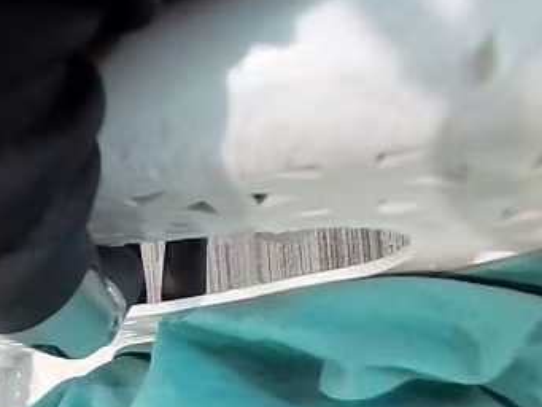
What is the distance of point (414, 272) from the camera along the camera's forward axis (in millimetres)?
110

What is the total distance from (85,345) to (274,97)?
0.220ft

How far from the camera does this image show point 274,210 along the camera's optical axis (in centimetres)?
8.5

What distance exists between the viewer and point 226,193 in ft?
0.254

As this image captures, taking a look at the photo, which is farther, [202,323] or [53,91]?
[202,323]

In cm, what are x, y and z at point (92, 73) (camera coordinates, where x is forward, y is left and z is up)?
(6.0, 2.3, 1.7)

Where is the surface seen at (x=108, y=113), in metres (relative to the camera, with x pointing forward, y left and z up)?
(0.068, 0.024, 0.013)

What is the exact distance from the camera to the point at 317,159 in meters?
0.068

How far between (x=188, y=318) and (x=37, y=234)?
6.5 centimetres

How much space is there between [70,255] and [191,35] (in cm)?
3.9

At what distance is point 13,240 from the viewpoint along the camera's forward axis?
0.060 meters

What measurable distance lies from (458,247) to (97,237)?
7.2 cm

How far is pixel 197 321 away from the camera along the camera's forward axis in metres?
0.120

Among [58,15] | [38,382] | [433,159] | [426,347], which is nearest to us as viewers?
[58,15]

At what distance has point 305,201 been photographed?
0.267ft

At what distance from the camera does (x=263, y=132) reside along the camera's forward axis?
6.7cm

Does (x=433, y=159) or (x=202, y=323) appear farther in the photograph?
(x=202, y=323)

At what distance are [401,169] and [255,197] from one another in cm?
2.2

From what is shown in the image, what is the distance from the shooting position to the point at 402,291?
106 mm

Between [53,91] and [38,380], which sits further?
[38,380]

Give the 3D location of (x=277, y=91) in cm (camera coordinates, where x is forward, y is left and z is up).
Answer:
(6.4, -0.1, 1.4)

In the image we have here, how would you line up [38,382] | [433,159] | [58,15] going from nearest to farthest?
[58,15]
[433,159]
[38,382]

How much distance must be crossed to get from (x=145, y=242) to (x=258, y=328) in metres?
0.035
